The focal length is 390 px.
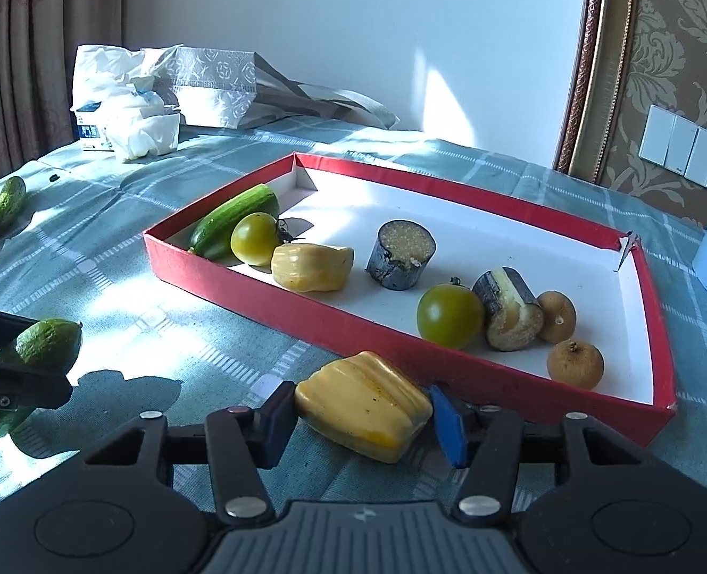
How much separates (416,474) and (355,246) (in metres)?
0.175

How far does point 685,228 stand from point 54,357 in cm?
63.5

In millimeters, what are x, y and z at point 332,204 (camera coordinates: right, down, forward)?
(-18, -72, 344)

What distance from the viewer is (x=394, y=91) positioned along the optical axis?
714 mm

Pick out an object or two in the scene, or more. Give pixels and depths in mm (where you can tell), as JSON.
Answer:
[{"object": "patterned bag", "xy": [218, 84], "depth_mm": 516}, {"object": "small cucumber", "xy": [8, 202]}]

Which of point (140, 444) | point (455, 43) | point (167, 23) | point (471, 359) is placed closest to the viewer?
point (140, 444)

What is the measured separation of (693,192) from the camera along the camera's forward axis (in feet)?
1.474

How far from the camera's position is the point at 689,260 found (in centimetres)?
32.8

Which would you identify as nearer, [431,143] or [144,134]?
[144,134]

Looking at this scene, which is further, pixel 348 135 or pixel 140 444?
pixel 348 135

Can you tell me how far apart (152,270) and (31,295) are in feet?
0.330

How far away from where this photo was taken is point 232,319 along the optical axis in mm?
223

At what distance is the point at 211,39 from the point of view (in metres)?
0.819

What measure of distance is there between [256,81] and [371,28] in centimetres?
31.2

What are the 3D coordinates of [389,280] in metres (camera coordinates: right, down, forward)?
(0.022, -0.004, 0.240)

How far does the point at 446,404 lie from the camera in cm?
11.2

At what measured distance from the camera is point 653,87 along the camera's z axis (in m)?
0.412

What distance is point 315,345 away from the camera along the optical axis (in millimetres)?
206
